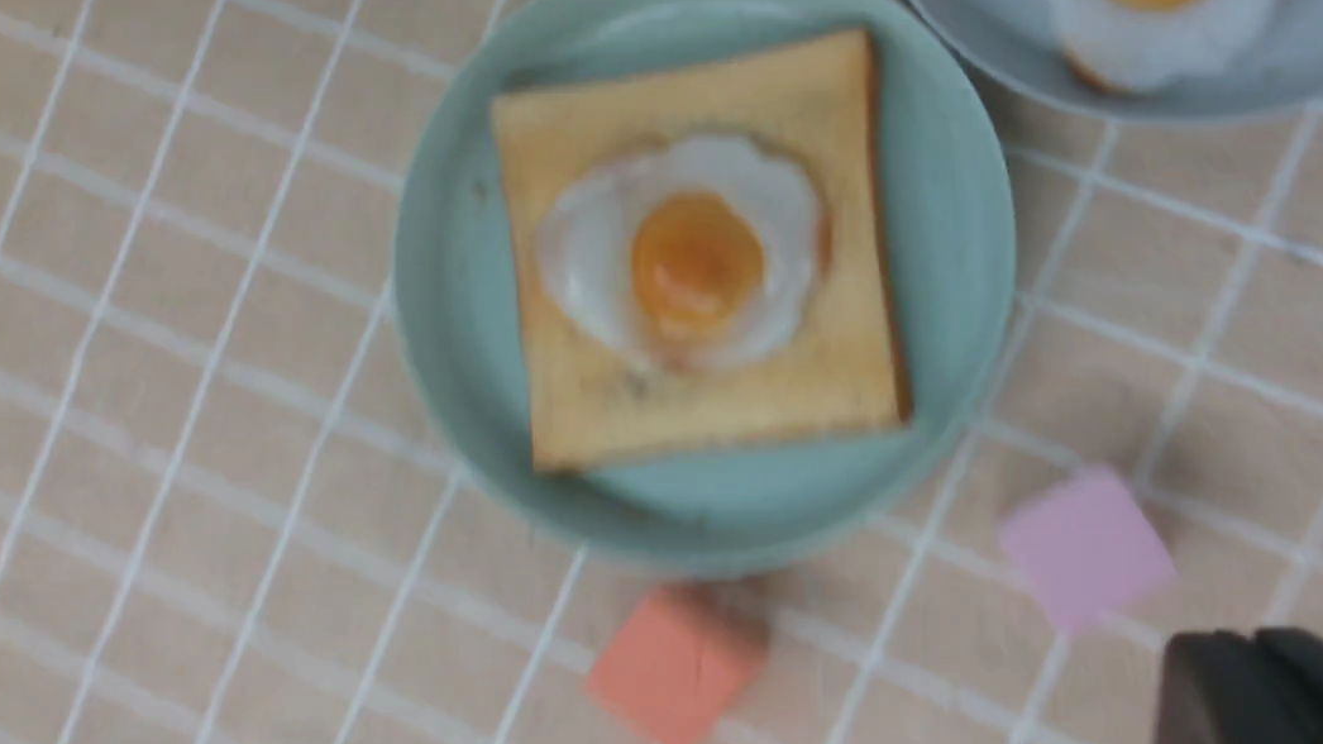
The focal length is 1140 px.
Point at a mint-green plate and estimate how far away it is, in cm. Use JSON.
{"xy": [726, 513], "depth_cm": 35.1}
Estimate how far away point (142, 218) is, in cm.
39.7
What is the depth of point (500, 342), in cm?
36.8
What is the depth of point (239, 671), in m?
0.386
